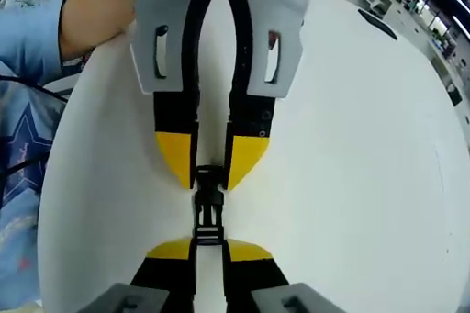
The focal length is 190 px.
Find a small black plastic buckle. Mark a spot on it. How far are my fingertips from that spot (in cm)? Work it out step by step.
Where the fingertips would meet: pixel (226, 236), depth ≈ 12.8 cm
Small black plastic buckle: pixel (207, 231), depth ≈ 12.9 cm
Forward = object depth - fingertip depth = 12.9 - 12.8 = 0.1 cm
Right of the fingertips ≈ -1.3 cm
Down from the fingertips ≈ -0.3 cm
Distance = sqrt(forward^2 + right^2 + down^2) = sqrt(0.1^2 + (-1.3)^2 + (-0.3)^2) = 1.3 cm
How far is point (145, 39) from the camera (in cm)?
7.8
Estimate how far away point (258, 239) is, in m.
0.127
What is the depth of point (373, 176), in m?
0.144
